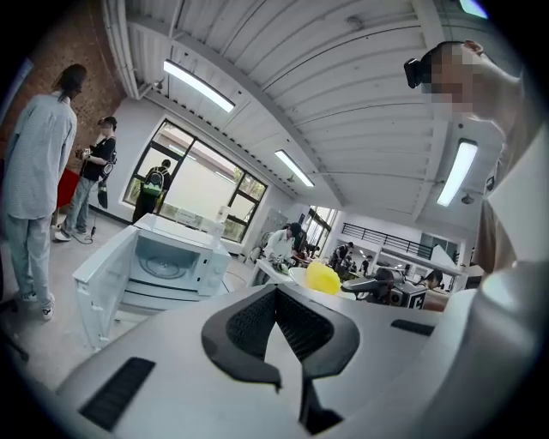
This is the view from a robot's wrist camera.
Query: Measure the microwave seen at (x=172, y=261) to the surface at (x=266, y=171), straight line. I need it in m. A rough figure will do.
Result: 3.7 m
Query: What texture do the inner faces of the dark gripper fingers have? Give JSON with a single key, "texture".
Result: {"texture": "ridged"}
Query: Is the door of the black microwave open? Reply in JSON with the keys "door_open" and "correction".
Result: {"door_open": true, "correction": "The microwave is white, not black."}
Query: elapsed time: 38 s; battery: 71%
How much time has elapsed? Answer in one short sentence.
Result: 38 seconds have elapsed.
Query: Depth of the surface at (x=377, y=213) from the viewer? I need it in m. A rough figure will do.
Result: 2.9 m
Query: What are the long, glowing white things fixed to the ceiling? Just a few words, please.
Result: Ceiling lights
